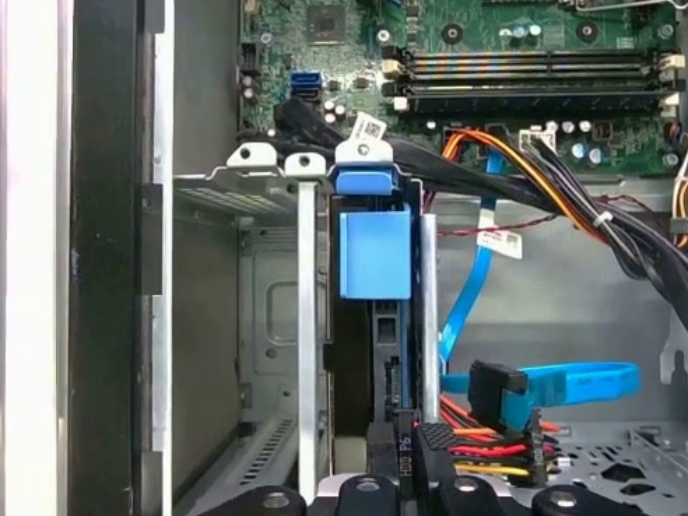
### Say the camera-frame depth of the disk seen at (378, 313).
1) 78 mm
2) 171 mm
2)

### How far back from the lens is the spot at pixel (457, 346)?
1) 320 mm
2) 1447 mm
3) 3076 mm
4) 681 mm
1)

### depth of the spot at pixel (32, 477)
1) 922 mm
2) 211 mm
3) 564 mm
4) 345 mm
4)

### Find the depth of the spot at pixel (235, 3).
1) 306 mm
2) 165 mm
1)

